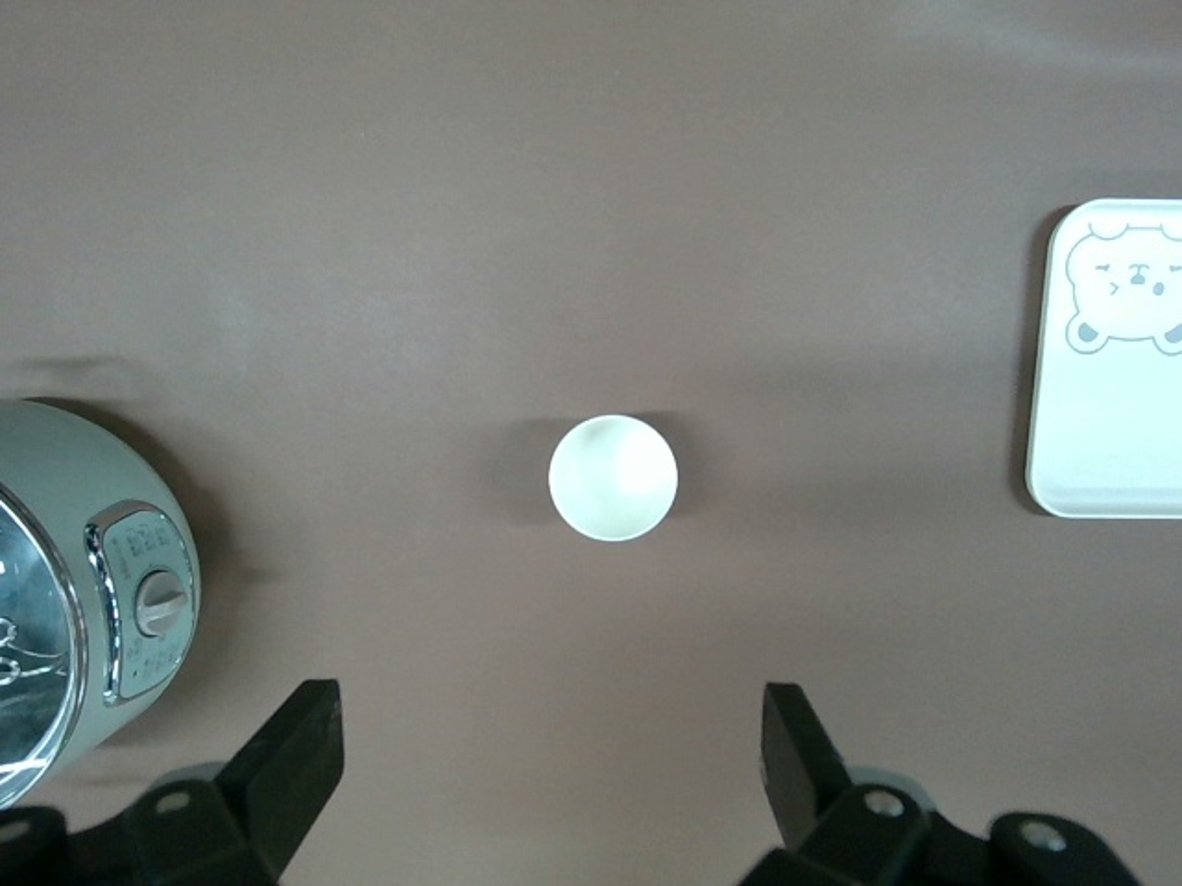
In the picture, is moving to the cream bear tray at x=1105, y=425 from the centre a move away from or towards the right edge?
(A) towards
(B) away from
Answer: (A)
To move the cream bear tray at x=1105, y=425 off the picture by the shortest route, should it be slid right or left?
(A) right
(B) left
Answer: (A)
